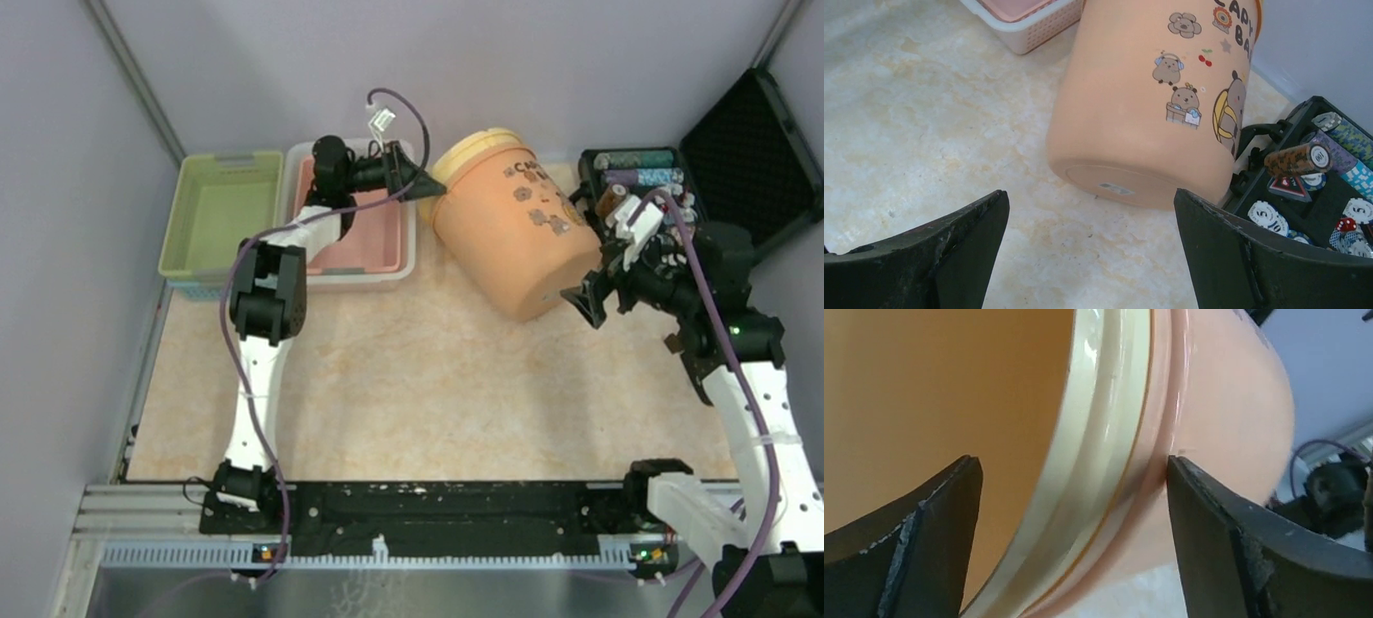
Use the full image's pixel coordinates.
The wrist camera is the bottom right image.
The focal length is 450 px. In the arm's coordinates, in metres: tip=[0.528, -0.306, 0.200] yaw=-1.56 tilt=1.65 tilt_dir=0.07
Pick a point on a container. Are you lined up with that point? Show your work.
Container: at (935, 347)
Going straight down, the gripper lands at: (1071, 467)
Gap right in the picture: about -0.043 m
Gap up in the picture: about 0.098 m
Picture right, in the arm's axes = (cos(yaw), sin(yaw)) = (cos(-1.56), sin(-1.56)) = (0.011, -1.000)
Picture up, in the arm's axes = (-sin(yaw), cos(yaw)) = (1.000, 0.011)
Move = gap right * picture right + gap up * picture up = -0.043 * (0.011, -1.000) + 0.098 * (1.000, 0.011) = (0.098, 0.044) m
Target = tip + move = (0.528, -0.306) + (0.098, 0.044) = (0.626, -0.262) m
Length of the move = sqrt(0.098^2 + 0.044^2) = 0.107 m
Lined up (within 0.02 m)? 0.107 >= 0.02, so no
